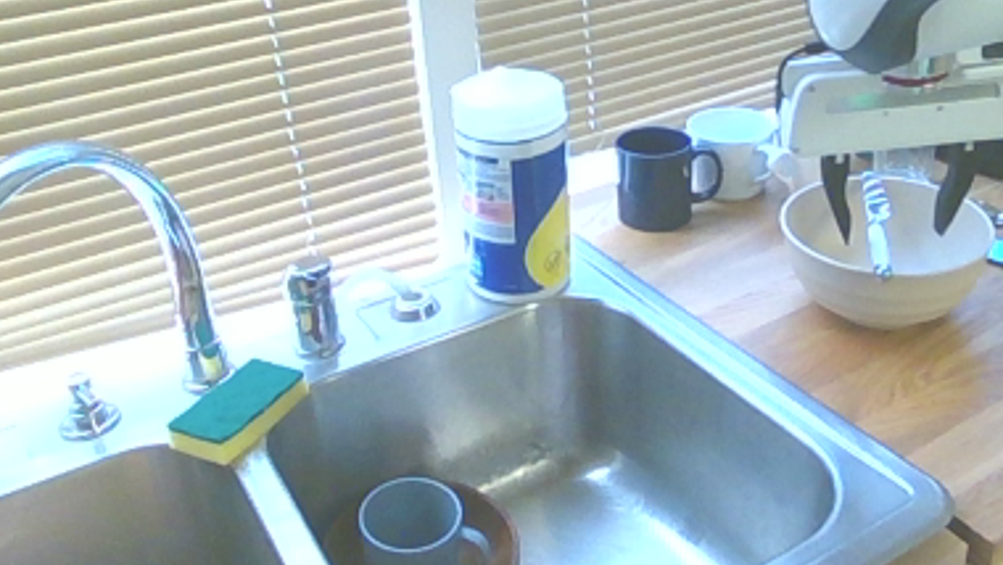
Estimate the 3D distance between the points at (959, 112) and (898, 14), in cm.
24.3
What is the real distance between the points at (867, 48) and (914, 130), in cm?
21.0
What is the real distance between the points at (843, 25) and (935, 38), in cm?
5.8
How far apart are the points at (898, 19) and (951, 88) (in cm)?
22.5
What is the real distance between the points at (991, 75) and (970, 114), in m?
0.038
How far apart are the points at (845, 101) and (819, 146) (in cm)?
4.3
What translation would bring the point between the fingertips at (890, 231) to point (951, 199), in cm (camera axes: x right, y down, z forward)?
4.2, -2.9, -2.8
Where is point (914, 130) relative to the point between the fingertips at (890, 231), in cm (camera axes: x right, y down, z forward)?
-0.4, -8.6, -7.0
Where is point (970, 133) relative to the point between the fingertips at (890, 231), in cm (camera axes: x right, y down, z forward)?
4.2, -8.4, -6.8
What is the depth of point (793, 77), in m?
0.829
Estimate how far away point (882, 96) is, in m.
0.828
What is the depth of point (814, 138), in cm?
84.2
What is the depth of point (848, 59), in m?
0.679
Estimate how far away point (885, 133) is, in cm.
84.1
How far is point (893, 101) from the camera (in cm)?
83.1
